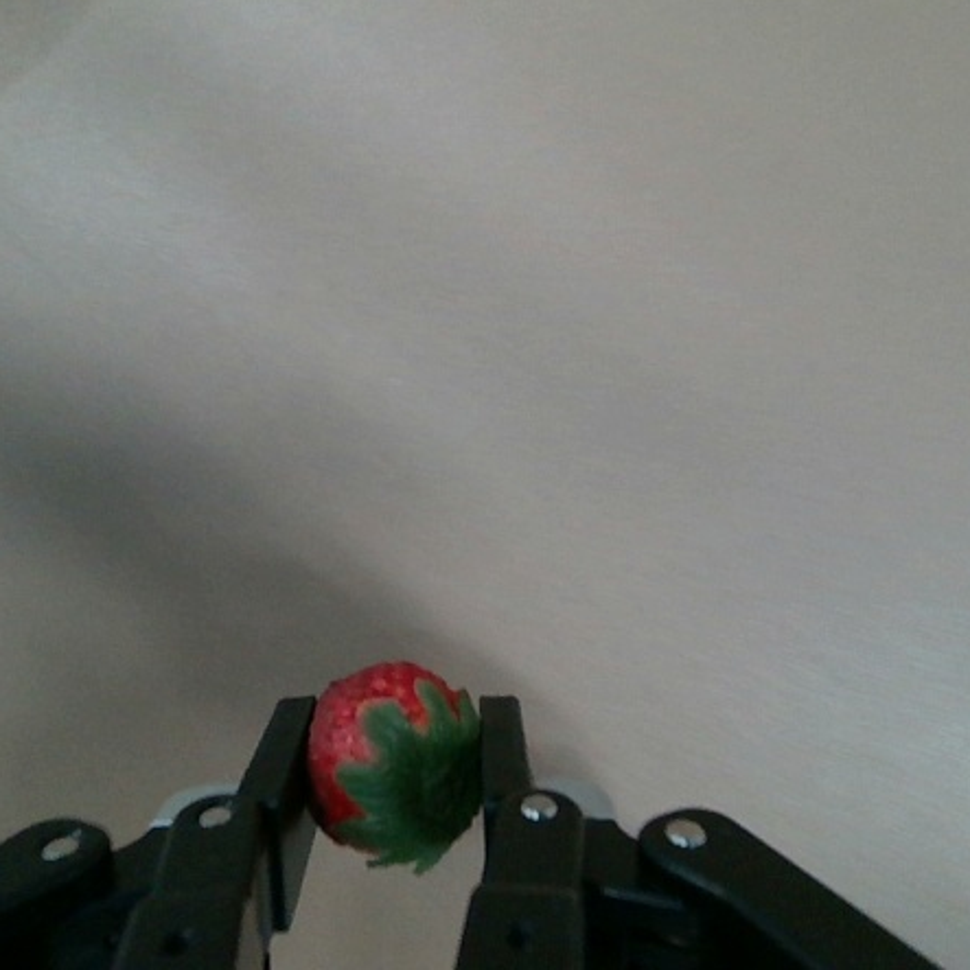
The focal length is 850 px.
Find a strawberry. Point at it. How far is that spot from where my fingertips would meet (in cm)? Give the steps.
Where the fingertips would meet: pixel (400, 756), depth ≈ 16.4 cm
Strawberry: pixel (395, 738), depth ≈ 13.1 cm
Forward = object depth - fingertip depth = 13.1 - 16.4 = -3.3 cm
Right of the fingertips ≈ 0.1 cm
Down from the fingertips ≈ -1.5 cm
Straight-line distance = √(forward² + right² + down²) = √((-3.3)² + 0.1² + (-1.5)²) = 3.6 cm
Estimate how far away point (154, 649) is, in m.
0.204
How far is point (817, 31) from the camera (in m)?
0.213
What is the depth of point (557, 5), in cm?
22.3
